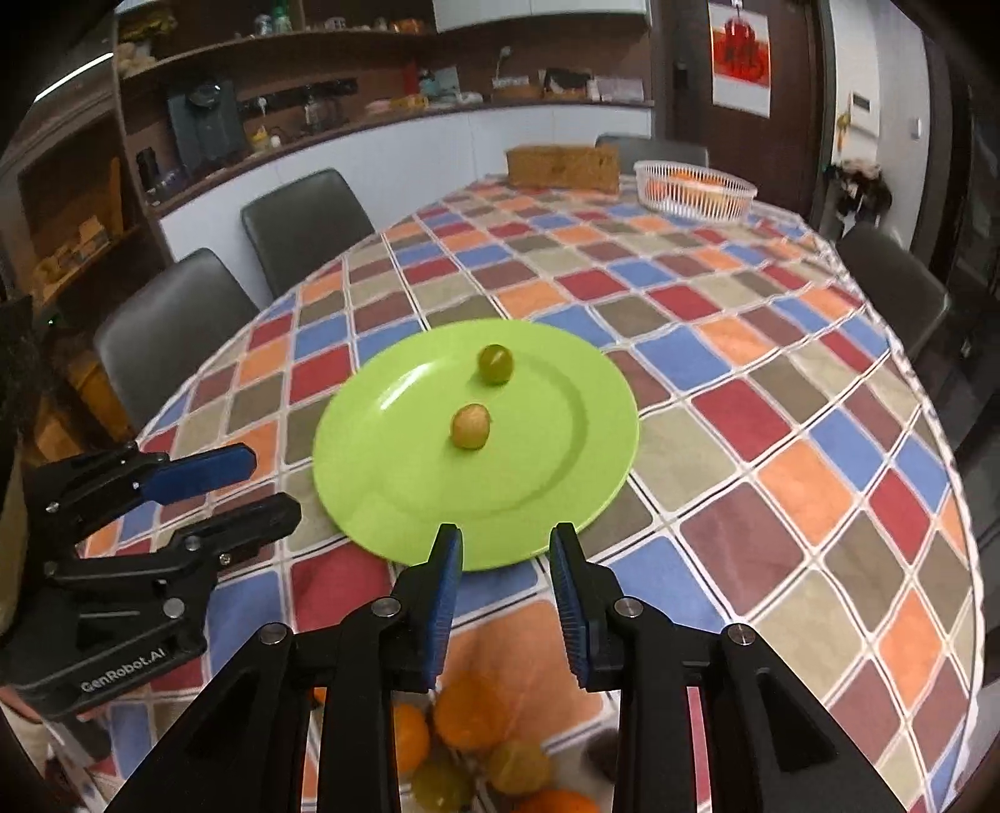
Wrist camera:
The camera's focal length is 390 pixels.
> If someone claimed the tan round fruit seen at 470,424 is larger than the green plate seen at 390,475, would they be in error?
yes
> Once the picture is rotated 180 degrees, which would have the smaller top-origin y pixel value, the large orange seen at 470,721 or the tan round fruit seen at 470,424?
the large orange
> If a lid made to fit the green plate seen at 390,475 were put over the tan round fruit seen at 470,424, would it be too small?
no
